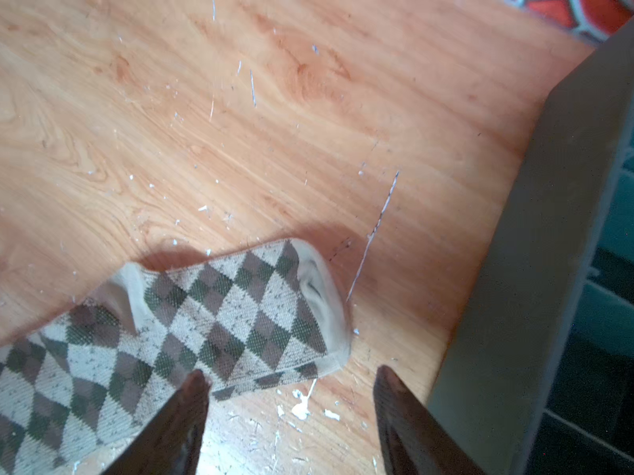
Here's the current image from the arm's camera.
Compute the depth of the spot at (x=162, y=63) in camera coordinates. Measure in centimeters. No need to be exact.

22cm

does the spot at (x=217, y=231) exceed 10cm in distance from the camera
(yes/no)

yes

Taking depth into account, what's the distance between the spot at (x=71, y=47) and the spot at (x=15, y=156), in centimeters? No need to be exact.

10cm

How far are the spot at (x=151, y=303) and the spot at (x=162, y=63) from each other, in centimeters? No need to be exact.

19cm

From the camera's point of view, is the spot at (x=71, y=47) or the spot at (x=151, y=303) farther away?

the spot at (x=71, y=47)

